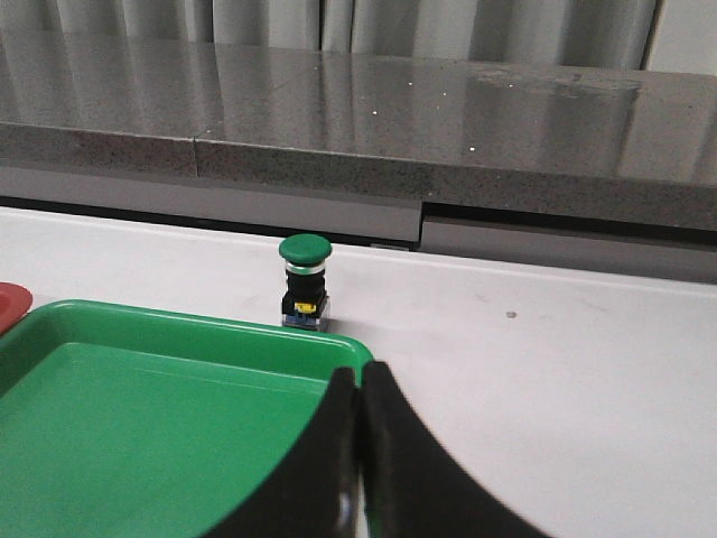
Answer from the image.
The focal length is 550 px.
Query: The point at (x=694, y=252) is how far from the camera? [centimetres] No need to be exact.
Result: Looking through the camera, the point at (x=694, y=252) is about 51 cm away.
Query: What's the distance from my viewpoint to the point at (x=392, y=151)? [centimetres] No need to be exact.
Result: In this image, the depth of the point at (x=392, y=151) is roughly 52 cm.
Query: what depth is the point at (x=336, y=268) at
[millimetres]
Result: The range from the camera to the point at (x=336, y=268) is 520 mm.
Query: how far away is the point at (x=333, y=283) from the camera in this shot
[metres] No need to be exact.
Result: The point at (x=333, y=283) appears at a camera distance of 0.50 m.
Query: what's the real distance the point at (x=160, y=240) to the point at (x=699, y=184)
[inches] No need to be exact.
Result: In the real scene, the point at (x=160, y=240) and the point at (x=699, y=184) are separated by 20 in, point to point.
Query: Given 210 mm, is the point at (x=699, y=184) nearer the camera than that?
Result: no
